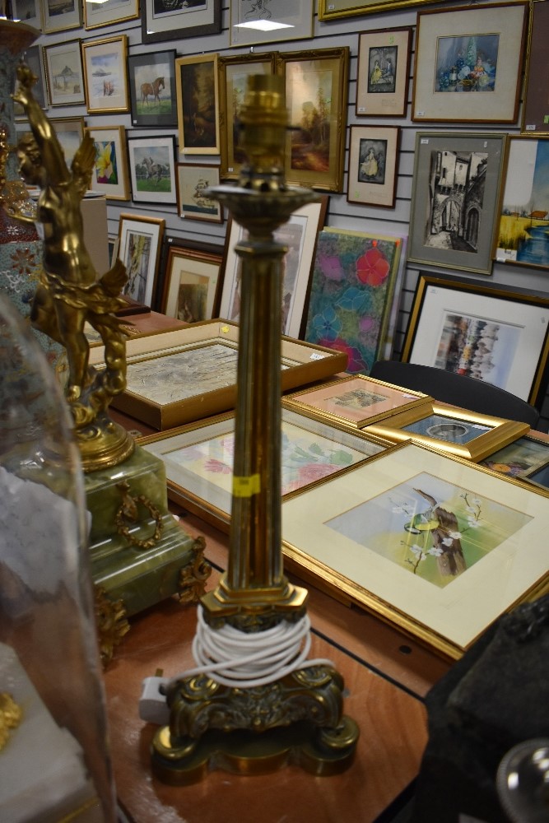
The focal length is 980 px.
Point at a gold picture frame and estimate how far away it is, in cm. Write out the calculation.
Location: (203, 371)
Edge pixels: (92, 364), (344, 354)
Span in the image = √((344 - 92)² + (364 - 354)²) = 252 px
Real span ≈ 37.1 cm
Distance from the camera = focal length × real span / span in the image = 980 × 37.1 / 252 = 144.3 cm
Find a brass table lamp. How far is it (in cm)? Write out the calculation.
Location: (256, 579)
Edge pixels: (251, 772), (266, 76)
Span in the image = √((266 - 251)² + (772 - 76)²) = 696 px
Real span ≈ 50.4 cm
Distance from the camera = focal length × real span / span in the image = 980 × 50.4 / 696 = 71.0 cm
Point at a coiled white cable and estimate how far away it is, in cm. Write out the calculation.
Location: (250, 653)
Edge pixels: (173, 678), (329, 660)
Span in the image = √((329 - 173)² + (678 - 660)²) = 157 px
Real span ≈ 11.4 cm
Distance from the camera = focal length × real span / span in the image = 980 × 11.4 / 157 = 71.2 cm
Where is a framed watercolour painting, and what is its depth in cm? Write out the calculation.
Location: (216, 453)
Edge pixels: (166, 470), (388, 445)
Span in the image = √((388 - 166)² + (470 - 445)²) = 223 px
Real span ≈ 26.5 cm
Distance from the camera = focal length × real span / span in the image = 980 × 26.5 / 223 = 116.5 cm
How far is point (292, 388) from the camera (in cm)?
144.1
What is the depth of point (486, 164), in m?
1.867
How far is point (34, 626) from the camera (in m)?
0.760
